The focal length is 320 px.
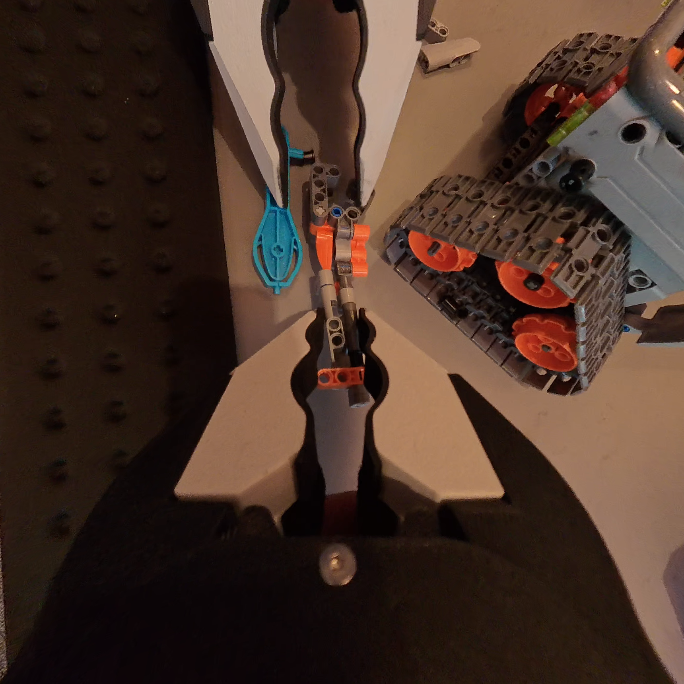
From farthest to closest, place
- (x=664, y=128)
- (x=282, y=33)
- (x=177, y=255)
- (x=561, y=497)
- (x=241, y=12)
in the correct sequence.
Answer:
(x=282, y=33)
(x=177, y=255)
(x=241, y=12)
(x=664, y=128)
(x=561, y=497)

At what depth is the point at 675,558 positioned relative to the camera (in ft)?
0.641

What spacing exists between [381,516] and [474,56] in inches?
11.43

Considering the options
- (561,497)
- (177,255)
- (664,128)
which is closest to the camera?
(561,497)

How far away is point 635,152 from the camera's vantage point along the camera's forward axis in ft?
0.314

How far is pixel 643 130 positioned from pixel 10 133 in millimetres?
242

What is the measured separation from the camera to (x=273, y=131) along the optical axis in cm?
13.7

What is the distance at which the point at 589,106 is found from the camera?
101mm

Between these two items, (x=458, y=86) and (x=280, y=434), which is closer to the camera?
(x=280, y=434)

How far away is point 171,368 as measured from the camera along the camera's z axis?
145 millimetres

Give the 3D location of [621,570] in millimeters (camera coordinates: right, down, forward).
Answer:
(165, 135, 189)

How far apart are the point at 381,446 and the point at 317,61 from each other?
227 millimetres

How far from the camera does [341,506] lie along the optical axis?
169 millimetres

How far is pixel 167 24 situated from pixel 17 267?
0.456 ft

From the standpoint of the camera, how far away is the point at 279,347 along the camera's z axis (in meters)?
0.105

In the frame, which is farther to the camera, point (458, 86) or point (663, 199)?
point (458, 86)

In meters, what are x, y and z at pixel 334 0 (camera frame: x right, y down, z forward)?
(-0.003, -0.151, 0.143)

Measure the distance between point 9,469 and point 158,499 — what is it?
0.124 m

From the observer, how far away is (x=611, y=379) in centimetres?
20.2

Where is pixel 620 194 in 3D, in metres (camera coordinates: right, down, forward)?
(0.093, -0.049, 0.107)

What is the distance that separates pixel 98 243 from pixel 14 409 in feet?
0.257

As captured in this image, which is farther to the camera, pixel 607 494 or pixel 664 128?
pixel 607 494

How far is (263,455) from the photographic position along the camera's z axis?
0.070 meters
